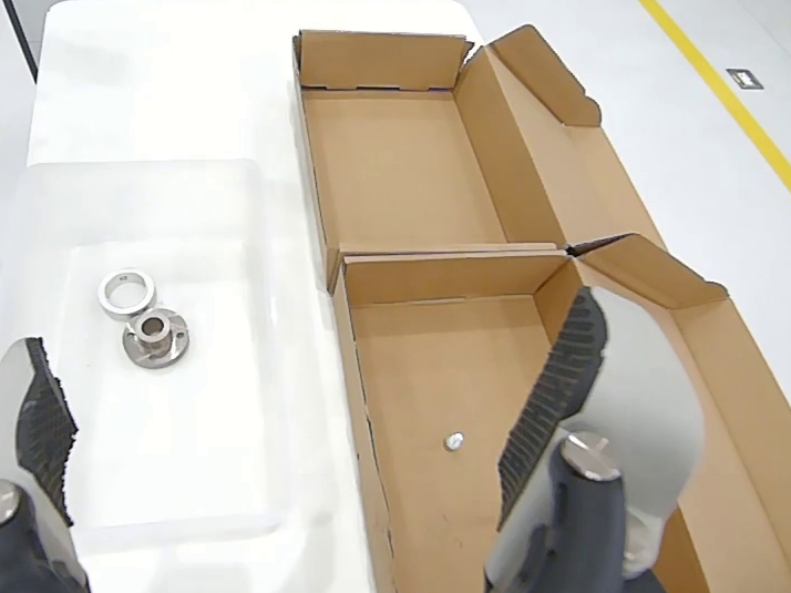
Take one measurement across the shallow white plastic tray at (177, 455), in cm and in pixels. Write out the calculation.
Real span ≈ 30.5 cm
Edges: (114, 163), (146, 544)
Span in pixels = √((146 - 114)² + (544 - 163)²) = 382 px
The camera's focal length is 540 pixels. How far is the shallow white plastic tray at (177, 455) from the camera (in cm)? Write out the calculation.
Depth = focal length × real span / span in pixels = 540 × 30.5 / 382 = 43.1 cm
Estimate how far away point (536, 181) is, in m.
0.535
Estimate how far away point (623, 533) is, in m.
0.070
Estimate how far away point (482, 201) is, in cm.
59.4
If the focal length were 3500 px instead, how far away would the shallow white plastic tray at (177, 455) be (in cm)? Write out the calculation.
Depth = focal length × real span / span in pixels = 3500 × 30.5 / 382 = 279.5 cm
